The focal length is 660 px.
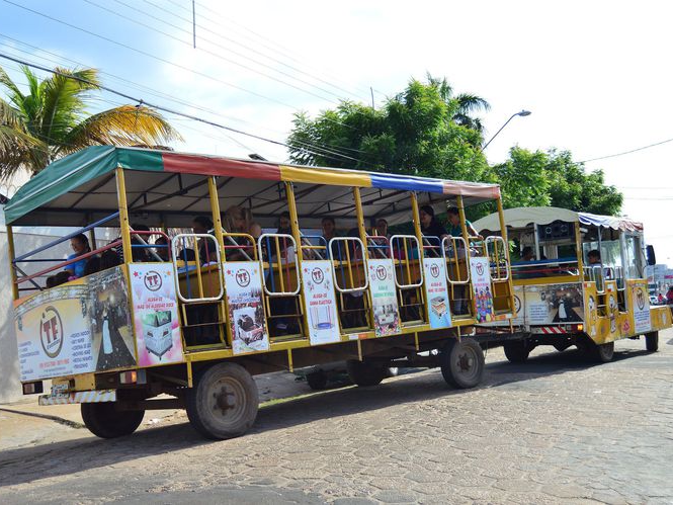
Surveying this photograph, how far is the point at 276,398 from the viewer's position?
11791 mm

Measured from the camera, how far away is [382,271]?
8.66 m

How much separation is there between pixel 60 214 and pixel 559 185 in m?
21.7

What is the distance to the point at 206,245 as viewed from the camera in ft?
23.5

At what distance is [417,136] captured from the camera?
18.0m

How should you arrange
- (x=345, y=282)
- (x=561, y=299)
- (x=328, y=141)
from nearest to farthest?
(x=345, y=282), (x=561, y=299), (x=328, y=141)

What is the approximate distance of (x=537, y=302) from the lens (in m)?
12.3

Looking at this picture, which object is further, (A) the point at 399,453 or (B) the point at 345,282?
(B) the point at 345,282

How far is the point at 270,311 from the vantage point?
784cm

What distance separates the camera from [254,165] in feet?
24.5

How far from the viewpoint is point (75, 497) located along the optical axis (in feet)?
16.3

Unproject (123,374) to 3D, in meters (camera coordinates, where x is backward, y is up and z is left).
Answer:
(-6.29, -1.17, 2.03)

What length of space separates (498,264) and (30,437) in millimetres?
7418

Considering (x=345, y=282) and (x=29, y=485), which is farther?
(x=345, y=282)

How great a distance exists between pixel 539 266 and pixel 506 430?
6.41 m

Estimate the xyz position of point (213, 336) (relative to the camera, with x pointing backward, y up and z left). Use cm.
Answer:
(-732, -93, 137)

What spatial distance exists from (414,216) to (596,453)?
4.52 metres

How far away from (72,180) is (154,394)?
8.05 feet

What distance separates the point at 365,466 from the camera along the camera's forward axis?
5470 millimetres

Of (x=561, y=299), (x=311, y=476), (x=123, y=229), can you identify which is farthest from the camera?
(x=561, y=299)

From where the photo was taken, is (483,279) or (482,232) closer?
(483,279)

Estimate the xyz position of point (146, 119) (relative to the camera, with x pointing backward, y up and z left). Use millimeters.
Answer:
(-13292, 2672, 3834)

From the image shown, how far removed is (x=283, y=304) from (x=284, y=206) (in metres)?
3.27
